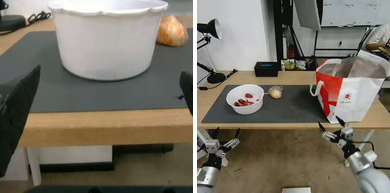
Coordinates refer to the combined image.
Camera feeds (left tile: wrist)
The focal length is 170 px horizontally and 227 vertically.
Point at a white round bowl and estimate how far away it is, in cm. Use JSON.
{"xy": [107, 37], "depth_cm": 27.2}
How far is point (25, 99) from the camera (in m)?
0.11
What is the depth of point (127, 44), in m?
0.28
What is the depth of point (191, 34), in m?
0.53
